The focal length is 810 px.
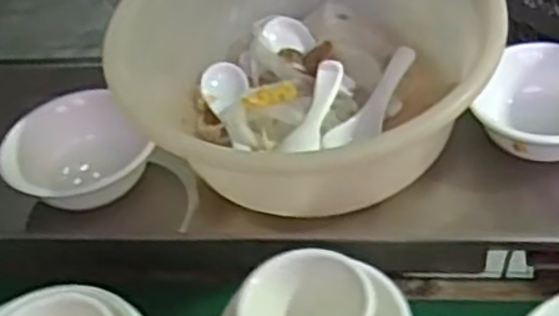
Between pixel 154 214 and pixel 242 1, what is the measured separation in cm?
18.6

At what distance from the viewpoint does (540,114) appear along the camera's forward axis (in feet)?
1.93

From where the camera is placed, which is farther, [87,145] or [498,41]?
[87,145]

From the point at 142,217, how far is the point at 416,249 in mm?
198

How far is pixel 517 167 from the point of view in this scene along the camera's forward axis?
58.8cm

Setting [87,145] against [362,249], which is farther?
[87,145]

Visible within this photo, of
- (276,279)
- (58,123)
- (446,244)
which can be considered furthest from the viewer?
(58,123)

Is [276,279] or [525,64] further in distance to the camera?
[525,64]

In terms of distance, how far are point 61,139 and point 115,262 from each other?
10.5 cm

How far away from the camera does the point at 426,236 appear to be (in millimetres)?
552

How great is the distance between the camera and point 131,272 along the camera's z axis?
58.9cm

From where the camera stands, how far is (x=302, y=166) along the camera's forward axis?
20.85 inches

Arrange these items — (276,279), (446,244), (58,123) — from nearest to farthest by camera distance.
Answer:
(276,279) → (446,244) → (58,123)

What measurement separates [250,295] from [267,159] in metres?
0.09

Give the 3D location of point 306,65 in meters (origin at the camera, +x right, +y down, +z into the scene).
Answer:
(0.021, -0.074, 0.641)

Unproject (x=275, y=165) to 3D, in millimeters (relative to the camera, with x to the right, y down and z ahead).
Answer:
(-3, 5, 528)

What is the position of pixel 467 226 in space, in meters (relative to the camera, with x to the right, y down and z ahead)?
(0.130, 0.048, 0.556)

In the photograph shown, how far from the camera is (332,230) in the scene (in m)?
0.56

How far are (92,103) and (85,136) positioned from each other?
2.8 centimetres

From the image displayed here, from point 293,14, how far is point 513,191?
23.2 centimetres

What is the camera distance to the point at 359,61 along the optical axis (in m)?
0.62

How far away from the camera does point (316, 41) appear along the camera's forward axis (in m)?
0.65

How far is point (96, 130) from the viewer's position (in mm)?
630
